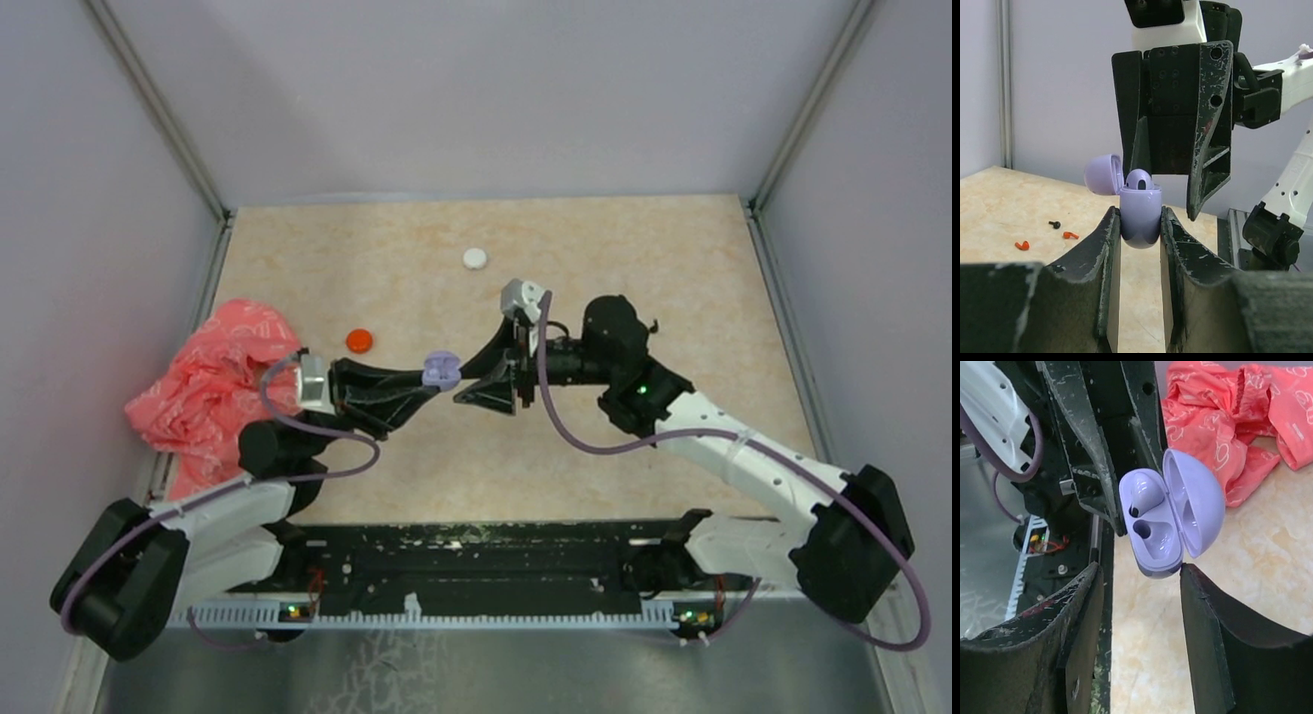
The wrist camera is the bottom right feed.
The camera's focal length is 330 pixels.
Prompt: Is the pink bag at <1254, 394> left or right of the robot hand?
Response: Right

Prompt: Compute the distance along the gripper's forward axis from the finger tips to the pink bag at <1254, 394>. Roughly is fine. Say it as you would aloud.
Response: Fifteen inches

